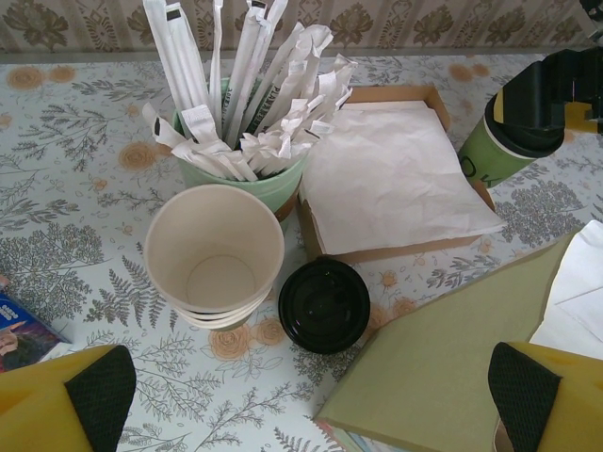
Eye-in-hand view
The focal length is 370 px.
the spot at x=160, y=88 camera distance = 48 cm
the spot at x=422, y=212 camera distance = 40 cm
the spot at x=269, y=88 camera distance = 30 cm
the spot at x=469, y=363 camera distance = 15 cm
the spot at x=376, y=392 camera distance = 24 cm
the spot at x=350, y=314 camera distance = 37 cm
